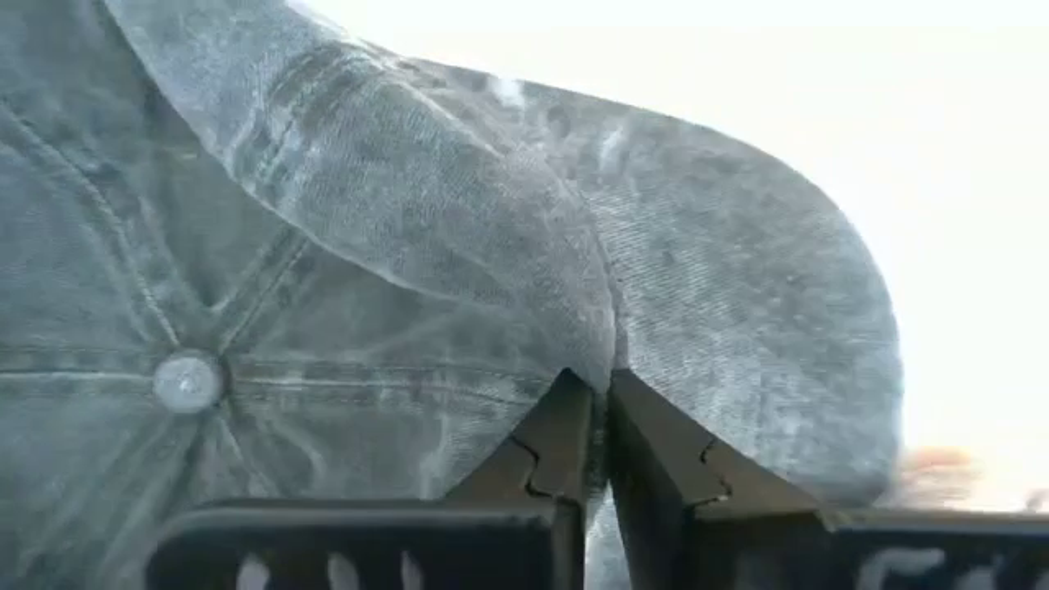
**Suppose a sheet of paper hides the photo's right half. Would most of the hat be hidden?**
No.

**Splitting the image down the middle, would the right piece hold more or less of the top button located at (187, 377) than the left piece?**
Less.

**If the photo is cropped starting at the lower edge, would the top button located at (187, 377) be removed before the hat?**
Yes.

